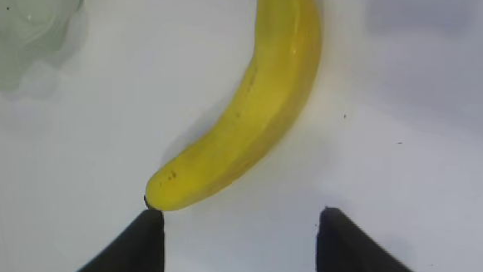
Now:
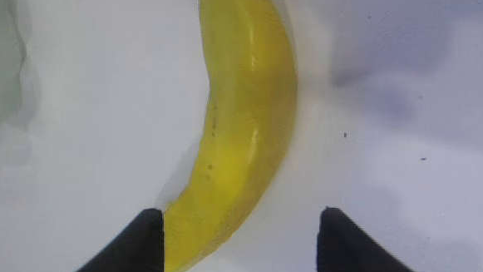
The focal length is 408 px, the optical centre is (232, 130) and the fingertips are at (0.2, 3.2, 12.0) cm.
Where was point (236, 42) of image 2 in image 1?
[284, 27]
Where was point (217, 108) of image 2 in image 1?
[257, 70]
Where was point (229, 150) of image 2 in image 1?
[258, 104]
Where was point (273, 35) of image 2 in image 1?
[310, 30]
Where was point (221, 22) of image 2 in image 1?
[275, 9]
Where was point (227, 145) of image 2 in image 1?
[257, 101]
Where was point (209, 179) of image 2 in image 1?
[234, 125]
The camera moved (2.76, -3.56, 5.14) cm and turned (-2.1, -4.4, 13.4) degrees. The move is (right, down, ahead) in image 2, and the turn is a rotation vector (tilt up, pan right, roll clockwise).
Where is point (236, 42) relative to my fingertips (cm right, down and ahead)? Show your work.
In image 1: (284, 27)
Lens distortion: small
Without the rotation = (284, 27) rotated by (2.1, 4.4, -13.4) degrees = (289, -3)
Shift in x = 289 - 236 = 53 px
Pixels from centre = 289 - 232 = 57 px
Depth = (focal length * move right - pixels from centre * move ahead) / shift = (408 * 2.76 - 57 * 5.14) / 53 = (1126.08 - 292.98) / 53 = 833.1 / 53 = 15.7 cm
Right of the camera = (x - centre x) * depth / focal length = (236 - 232) * 15.7 / 408 = 0.2 cm
Down from the camera = (y - centre y) * depth / focal length = (42 - 130) * 15.7 / 408 = -3.4 cm
From the fingertips = (right, down, depth) - fingertips = (0.2, -3.4, 15.7) - (0.2, 3.2, 12.0) = (0.0, -6.6, 3.7) cm
Would the fingertips close on that exact spot? no
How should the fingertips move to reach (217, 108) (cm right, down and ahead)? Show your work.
In image 1: (257, 70)
Lens distortion: small
Without the rotation = (257, 70) rotated by (2.1, 4.4, -13.4) degrees = (272, 46)
Shift in y = 46 - 108 = -62 px
Pixels from centre = 46 - 130 = -84 px
Depth = (focal length * move down - pixels from centre * move ahead) / shift = (408 * (-3.56) - (-84) * 5.14) / (-62) = (-1452.48 - (-431.76)) / (-62) = -1020.72 / (-62) = 16.5 cm
Right of the camera = (x - centre x) * depth / focal length = (217 - 232) * 16.5 / 408 = -0.6 cm
Down from the camera = (y - centre y) * depth / focal length = (108 - 130) * 16.5 / 408 = -0.9 cm
From the fingertips = (right, down, depth) - fingertips = (-0.6, -0.9, 16.5) - (0.2, 3.2, 12.0) = (-0.8, -4.1, 4.5) cm
Would the fingertips close on that exact spot? no
